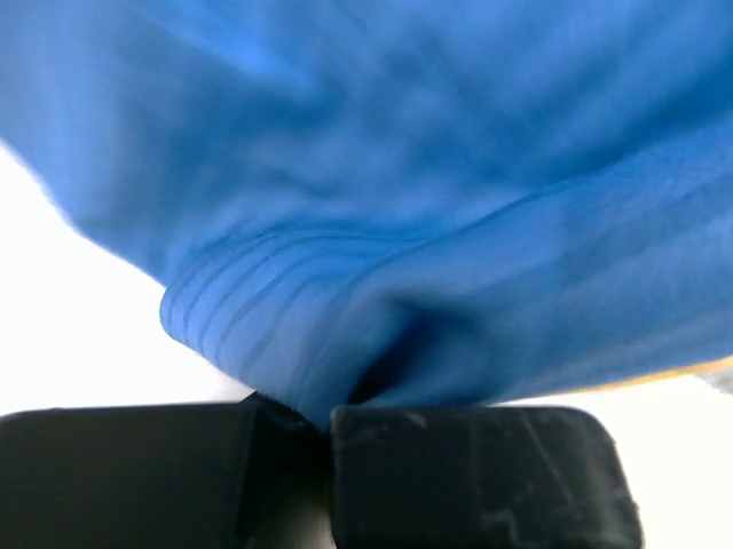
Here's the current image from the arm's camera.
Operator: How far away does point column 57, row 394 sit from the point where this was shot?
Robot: 14.8 centimetres.
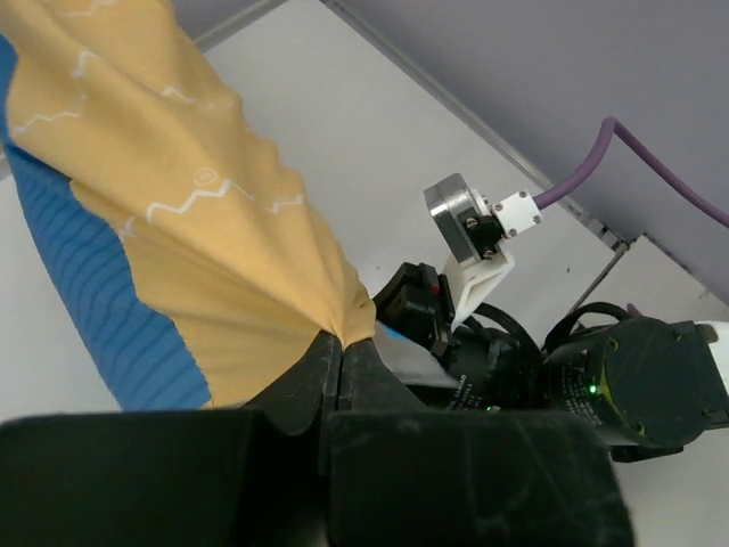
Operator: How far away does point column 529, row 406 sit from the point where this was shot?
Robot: 25.1 centimetres.
